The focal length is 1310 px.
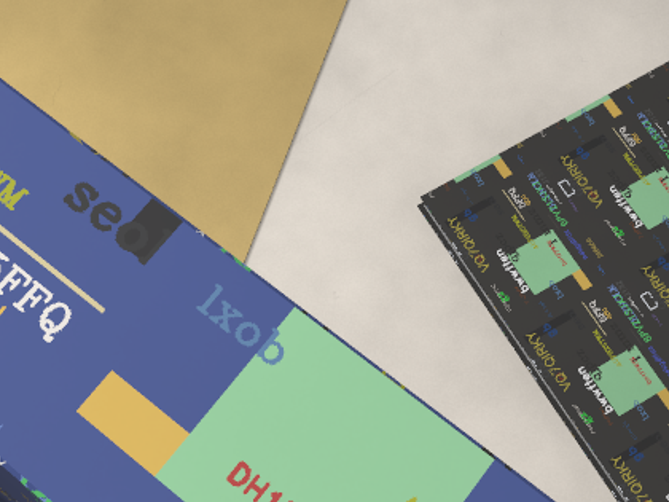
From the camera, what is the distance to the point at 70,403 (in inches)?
8.13

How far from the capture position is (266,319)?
0.701 ft

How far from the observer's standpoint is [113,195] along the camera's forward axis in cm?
21.9

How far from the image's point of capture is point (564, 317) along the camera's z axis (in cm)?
49.6
